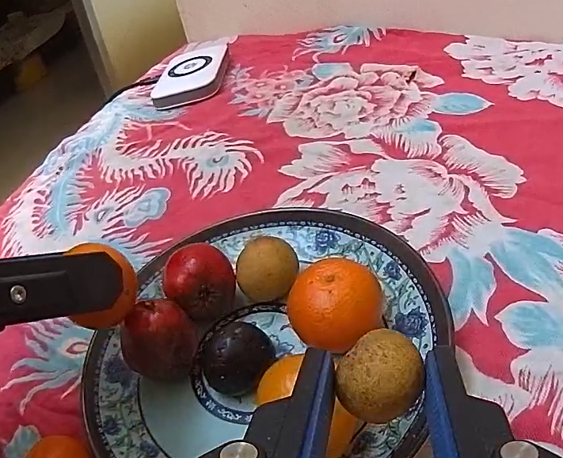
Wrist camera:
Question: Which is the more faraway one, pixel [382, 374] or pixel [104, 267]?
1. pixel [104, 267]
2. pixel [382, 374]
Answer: 1

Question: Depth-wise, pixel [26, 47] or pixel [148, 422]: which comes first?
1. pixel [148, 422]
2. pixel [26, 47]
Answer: 1

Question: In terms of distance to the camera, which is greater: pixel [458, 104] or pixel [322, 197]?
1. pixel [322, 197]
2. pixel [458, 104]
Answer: 2

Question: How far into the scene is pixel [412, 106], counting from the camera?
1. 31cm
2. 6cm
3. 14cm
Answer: 1

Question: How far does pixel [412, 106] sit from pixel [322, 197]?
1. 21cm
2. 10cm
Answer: 2

